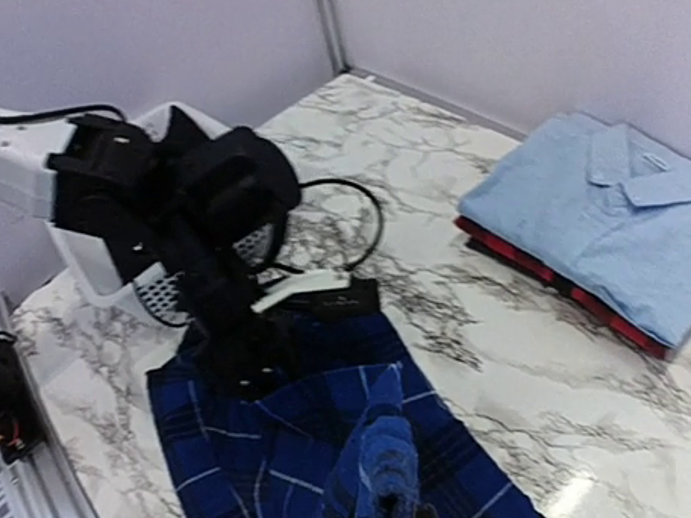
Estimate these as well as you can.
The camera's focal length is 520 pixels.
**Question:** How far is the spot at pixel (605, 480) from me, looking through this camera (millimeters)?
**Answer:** 384 millimeters

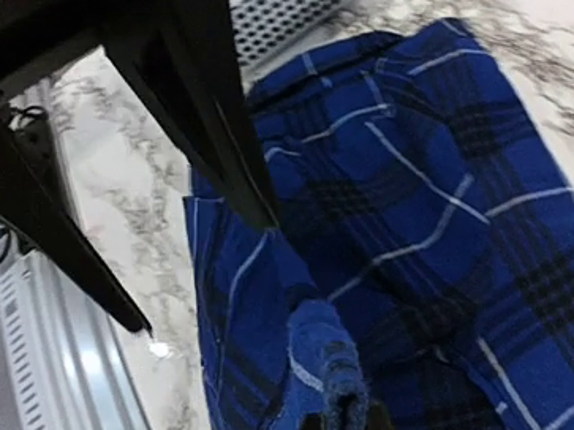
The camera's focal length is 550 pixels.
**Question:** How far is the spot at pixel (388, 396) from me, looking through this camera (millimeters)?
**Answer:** 297 millimeters

